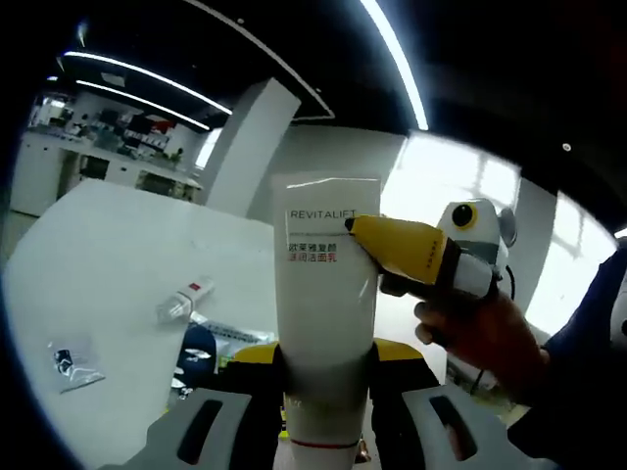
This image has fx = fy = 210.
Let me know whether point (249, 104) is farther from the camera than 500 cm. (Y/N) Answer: N.
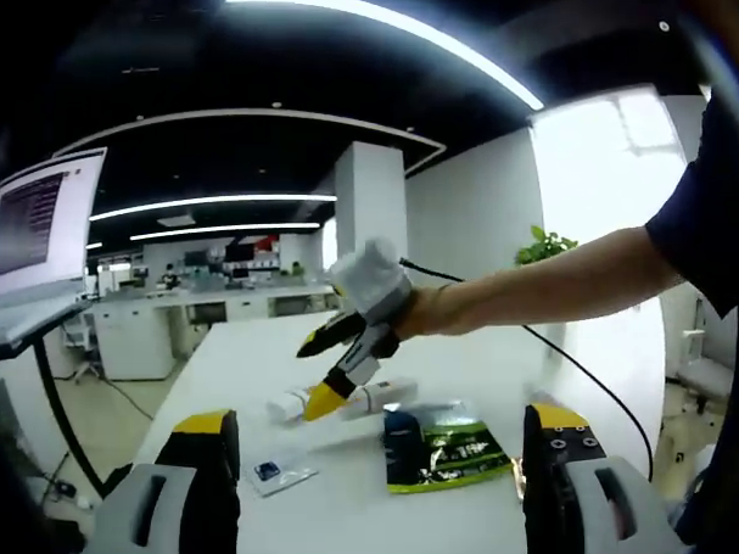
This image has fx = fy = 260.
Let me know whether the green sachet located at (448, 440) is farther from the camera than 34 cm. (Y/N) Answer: N.
